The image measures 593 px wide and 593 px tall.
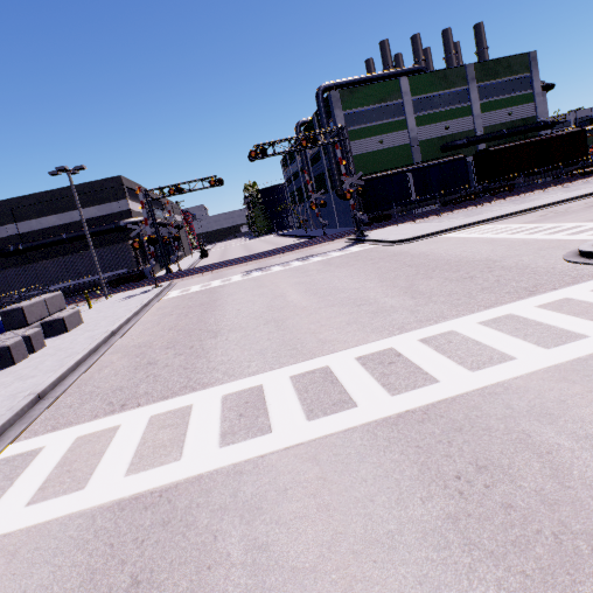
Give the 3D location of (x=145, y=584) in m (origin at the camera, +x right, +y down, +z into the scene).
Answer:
(-1.47, 2.78, 3.77)

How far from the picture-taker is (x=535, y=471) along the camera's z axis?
408cm

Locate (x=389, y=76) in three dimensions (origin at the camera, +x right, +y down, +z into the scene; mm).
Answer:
(10359, -24694, 40600)

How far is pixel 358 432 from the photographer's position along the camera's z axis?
538 cm

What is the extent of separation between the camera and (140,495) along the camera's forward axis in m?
5.09

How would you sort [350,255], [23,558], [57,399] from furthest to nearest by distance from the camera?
[350,255] → [57,399] → [23,558]

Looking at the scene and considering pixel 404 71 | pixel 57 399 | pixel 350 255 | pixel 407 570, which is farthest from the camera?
pixel 404 71

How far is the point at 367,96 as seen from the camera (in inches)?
1568

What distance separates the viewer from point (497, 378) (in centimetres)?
593

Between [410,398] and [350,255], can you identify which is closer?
[410,398]

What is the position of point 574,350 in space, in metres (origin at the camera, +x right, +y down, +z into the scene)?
(4.49, 0.85, 6.24)

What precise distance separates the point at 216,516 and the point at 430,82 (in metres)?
47.7

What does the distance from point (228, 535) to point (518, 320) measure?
684cm

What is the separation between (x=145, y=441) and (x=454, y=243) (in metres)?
17.1

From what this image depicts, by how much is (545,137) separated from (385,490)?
46440 millimetres

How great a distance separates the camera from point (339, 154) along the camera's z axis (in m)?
28.9

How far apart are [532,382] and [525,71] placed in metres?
51.3

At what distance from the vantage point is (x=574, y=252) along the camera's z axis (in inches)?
463

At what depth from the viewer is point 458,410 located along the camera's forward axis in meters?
5.38

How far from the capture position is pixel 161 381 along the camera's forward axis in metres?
9.11

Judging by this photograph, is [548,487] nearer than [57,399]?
Yes

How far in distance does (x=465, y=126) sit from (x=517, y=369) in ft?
147
